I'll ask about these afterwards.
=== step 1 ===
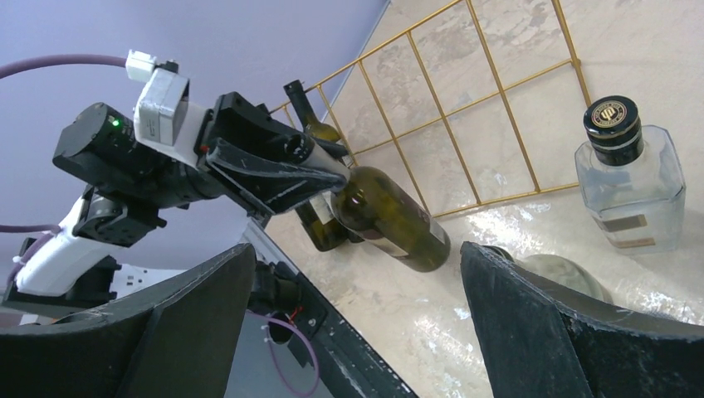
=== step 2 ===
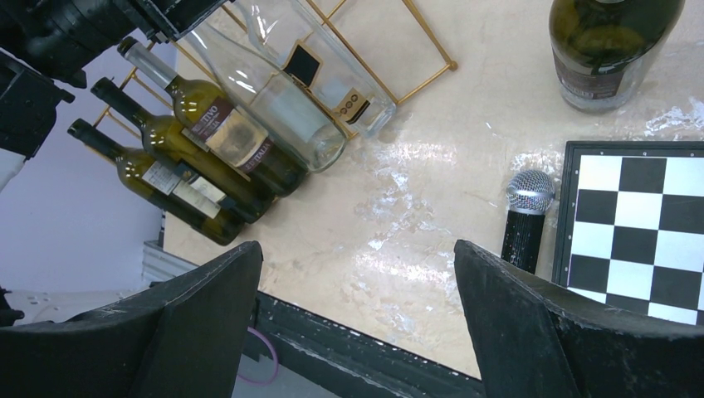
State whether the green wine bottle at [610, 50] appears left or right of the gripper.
right

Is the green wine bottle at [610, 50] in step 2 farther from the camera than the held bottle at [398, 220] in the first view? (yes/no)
no

